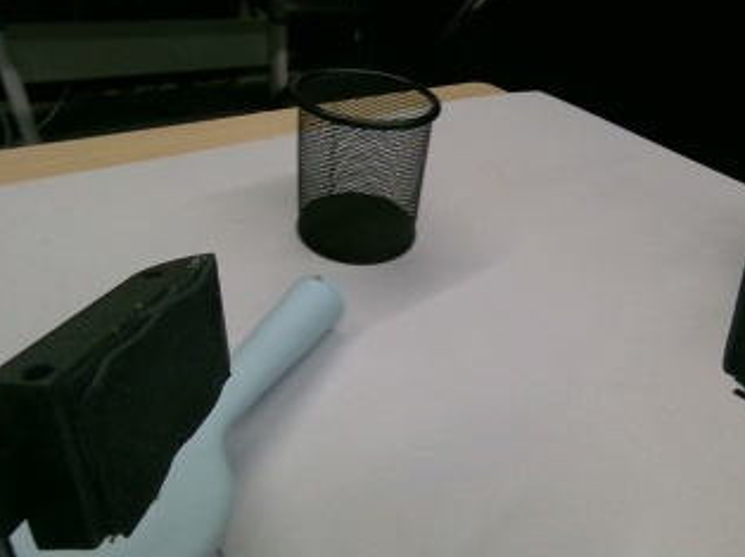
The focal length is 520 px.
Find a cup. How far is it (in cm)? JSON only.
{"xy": [354, 152], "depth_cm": 28.8}
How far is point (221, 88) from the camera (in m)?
2.08
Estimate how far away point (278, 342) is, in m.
0.24
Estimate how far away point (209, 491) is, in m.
0.18
